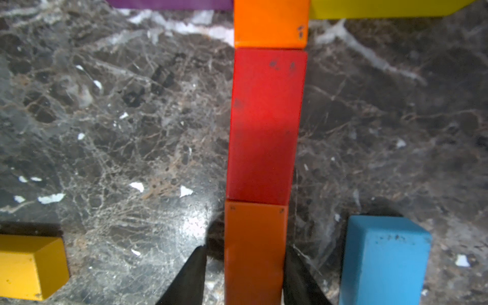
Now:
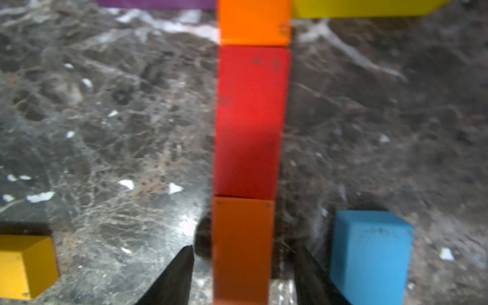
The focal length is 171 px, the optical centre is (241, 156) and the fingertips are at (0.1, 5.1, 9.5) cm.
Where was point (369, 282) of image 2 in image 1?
[383, 289]
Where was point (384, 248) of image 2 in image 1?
[399, 255]
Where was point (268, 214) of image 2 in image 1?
[281, 219]
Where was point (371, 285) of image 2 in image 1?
[386, 292]
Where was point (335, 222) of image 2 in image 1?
[348, 227]
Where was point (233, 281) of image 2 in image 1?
[244, 285]
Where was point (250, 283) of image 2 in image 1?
[262, 287]
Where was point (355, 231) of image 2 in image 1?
[370, 237]
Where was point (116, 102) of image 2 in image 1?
[127, 105]
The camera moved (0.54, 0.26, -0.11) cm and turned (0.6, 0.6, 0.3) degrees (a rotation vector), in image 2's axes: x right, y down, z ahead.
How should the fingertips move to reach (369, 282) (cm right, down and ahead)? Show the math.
In image 1: (383, 289)
Lens distortion: small
Without the rotation = (383, 289) rotated by (-0.6, -0.6, -0.3) degrees = (382, 290)
Parallax in x = 382 − 369 = 13 px
Pixels from centre = 382 − 241 = 141 px
Depth = (focal length × move right − pixels from centre × move ahead) / parallax = (171 × 0.54 − 141 × (-0.11)) / 13 = (92.34 − (-15.51)) / 13 = 107.85 / 13 = 8.3 cm
Right of the camera ≈ 6.2 cm
Down from the camera ≈ 5.7 cm
Offset = (right, down, depth) − fingertips = (6.2, 5.7, 8.3) − (0.1, 5.1, 9.5) = (6.1, 0.6, -1.2) cm
Between the fingers? no
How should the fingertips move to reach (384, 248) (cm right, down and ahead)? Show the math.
In image 1: (399, 255)
Lens distortion: small, but non-square pixels can throw off triangulation
Depth by eye ≈ 7.7 cm
Right of the camera ≈ 6.5 cm
Down from the camera ≈ 3.9 cm
Offset = (right, down, depth) − fingertips = (6.5, 3.9, 7.7) − (0.1, 5.1, 9.5) = (6.4, -1.2, -1.8) cm
Between the fingers? no
